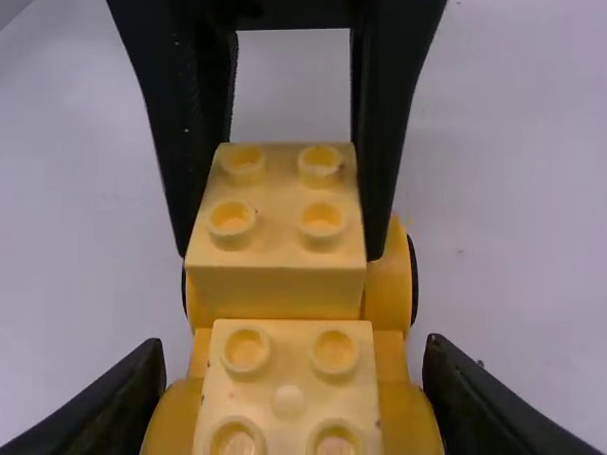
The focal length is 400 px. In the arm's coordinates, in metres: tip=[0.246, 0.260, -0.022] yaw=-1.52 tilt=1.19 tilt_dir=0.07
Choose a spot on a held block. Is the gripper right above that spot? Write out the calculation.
Held block: pixel (276, 214)
Where the gripper would land: (295, 360)
Gap right in the picture ≈ -0.001 m
Gap up in the picture ≈ 0.015 m
Picture right, in the arm's axes = (cos(yaw), sin(yaw)) = (cos(-1.52), sin(-1.52)) = (0.051, -0.999)
Picture up, in the arm's axes = (-sin(yaw), cos(yaw)) = (0.999, 0.051)
Move = gap right × picture right + gap up × picture up = -0.001 × (0.051, -0.999) + 0.015 × (0.999, 0.051) = (0.015, 0.002) m
Goal = tip + move = (0.246, 0.260) + (0.015, 0.002) = (0.261, 0.262) m
Length of the move = √(0.015² + 0.002²) = 0.015 m
Lined up (within 0.02 m)? 0.015 < 0.02, so yes
